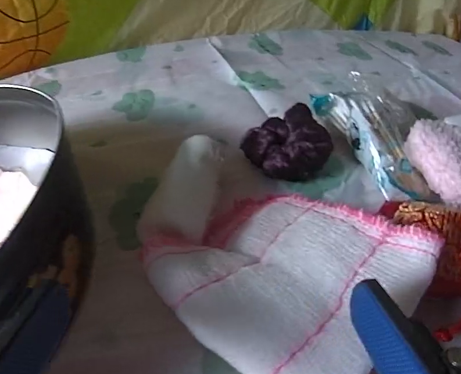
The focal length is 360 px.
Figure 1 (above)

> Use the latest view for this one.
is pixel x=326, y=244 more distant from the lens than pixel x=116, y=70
No
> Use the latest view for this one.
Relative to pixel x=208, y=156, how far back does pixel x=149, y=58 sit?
It's 206 mm farther away.
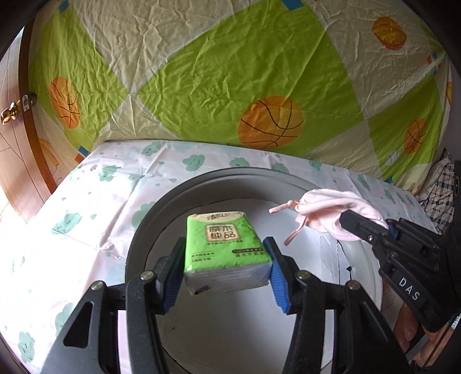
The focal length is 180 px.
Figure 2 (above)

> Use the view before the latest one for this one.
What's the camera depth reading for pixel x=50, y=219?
It's 138 mm away.
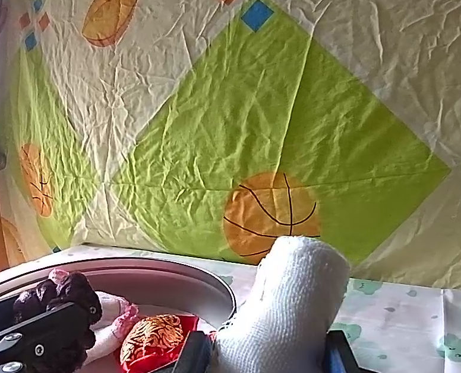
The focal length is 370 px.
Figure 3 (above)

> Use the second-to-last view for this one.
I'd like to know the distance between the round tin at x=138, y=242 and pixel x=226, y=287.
Just about 100 mm.
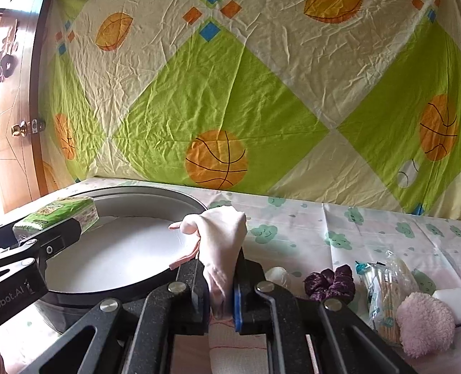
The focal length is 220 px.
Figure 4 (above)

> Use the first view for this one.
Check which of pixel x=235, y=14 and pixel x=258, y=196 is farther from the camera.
Farther: pixel x=235, y=14
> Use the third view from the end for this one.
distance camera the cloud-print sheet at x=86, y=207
230 mm, roughly.
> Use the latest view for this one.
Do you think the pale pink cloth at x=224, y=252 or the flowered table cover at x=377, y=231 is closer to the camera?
The pale pink cloth is closer to the camera.
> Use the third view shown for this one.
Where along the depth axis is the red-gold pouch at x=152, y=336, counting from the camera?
Somewhere near 240 mm.
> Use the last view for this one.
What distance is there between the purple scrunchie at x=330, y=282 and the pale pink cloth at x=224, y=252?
My estimate is 169 mm.
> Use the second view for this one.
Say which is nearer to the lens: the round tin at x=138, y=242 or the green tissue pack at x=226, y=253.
The green tissue pack, by the look of it.
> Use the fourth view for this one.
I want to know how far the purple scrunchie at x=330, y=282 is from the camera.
Looks like 205 mm.
